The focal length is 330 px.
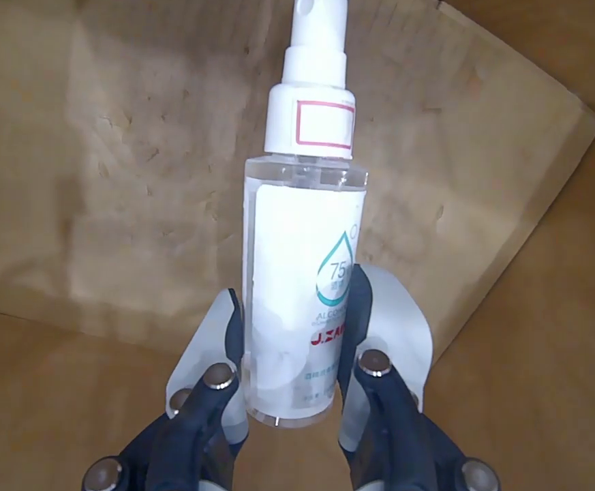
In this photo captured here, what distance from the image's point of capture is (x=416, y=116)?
159 millimetres

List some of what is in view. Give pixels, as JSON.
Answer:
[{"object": "clear spray bottle", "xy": [303, 224]}]

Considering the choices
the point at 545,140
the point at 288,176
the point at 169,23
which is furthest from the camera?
the point at 545,140

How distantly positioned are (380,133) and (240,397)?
5.21 inches

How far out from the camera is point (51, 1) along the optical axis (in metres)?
0.129

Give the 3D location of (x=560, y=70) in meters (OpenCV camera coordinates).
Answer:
(0.116, -0.078, 0.143)

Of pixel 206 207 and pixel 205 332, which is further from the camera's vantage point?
pixel 206 207

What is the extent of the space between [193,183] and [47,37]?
0.079 metres

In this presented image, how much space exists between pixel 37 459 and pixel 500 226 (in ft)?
0.827

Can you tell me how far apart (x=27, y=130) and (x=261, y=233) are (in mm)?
128

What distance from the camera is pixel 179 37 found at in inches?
5.44

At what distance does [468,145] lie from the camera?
16.9 centimetres

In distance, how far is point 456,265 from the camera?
0.655ft

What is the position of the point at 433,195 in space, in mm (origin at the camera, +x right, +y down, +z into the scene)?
(72, -25, 178)

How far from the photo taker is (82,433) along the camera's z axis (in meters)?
0.138

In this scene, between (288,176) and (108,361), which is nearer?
(288,176)

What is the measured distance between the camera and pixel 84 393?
156 mm

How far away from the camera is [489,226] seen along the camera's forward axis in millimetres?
191
